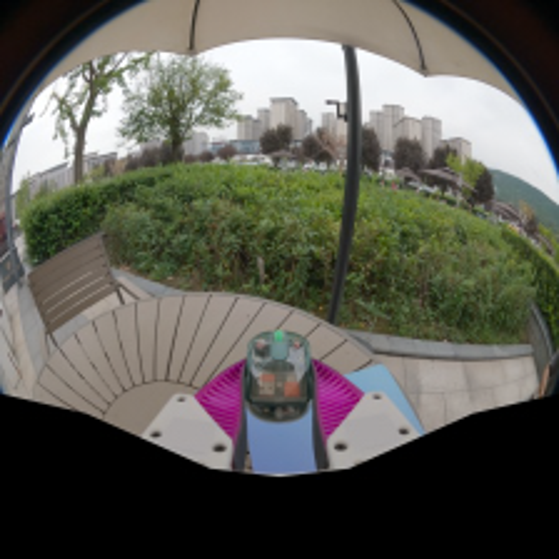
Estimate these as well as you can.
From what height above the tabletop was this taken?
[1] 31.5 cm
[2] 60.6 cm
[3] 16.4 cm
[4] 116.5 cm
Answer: 1
